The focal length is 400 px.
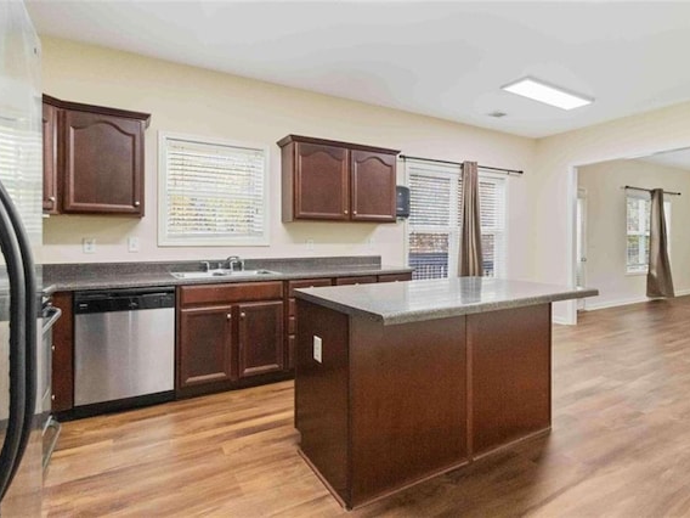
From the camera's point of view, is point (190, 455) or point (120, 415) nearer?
point (190, 455)

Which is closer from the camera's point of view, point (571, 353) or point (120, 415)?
point (120, 415)

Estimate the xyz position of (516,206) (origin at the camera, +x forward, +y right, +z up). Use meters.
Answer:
(5.93, 2.48, 0.76)

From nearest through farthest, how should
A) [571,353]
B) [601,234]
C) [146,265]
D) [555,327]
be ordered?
[146,265] < [571,353] < [555,327] < [601,234]

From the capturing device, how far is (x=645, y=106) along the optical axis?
4.72 metres

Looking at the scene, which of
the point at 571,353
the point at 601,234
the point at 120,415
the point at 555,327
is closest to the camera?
the point at 120,415

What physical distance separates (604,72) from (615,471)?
3.40m

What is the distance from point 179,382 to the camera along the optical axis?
2955 mm

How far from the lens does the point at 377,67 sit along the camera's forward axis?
363 cm

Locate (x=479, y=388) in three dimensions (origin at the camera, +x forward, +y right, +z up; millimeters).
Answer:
(2241, 733, -710)

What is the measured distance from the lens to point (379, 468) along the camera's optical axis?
1.91m

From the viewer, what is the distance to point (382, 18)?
2.87m

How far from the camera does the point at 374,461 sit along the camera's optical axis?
6.20 ft

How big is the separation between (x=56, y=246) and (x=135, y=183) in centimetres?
77

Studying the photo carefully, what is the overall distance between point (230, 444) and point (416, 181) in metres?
3.69

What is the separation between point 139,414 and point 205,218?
1.72 m

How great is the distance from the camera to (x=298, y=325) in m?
2.33

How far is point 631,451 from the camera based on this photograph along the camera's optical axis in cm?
233

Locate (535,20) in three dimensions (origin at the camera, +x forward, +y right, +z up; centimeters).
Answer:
(290, 134, 169)

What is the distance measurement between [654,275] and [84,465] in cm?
947

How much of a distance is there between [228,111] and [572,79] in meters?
3.29

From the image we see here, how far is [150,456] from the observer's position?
7.27ft

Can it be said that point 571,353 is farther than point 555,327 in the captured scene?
No
